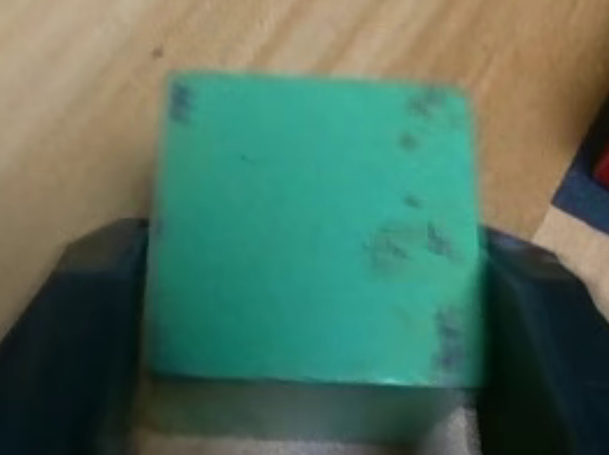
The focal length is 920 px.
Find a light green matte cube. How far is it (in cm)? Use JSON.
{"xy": [317, 289], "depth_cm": 10.0}
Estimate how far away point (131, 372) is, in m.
0.10
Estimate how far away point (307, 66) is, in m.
0.16
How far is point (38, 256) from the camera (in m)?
0.14
